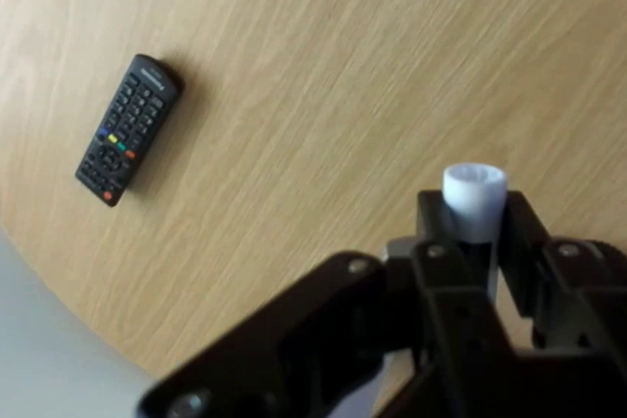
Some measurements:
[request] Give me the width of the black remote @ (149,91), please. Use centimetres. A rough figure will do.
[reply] 5 cm wide.
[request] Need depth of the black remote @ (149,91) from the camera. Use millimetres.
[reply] Roughly 472 mm from the viewpoint.
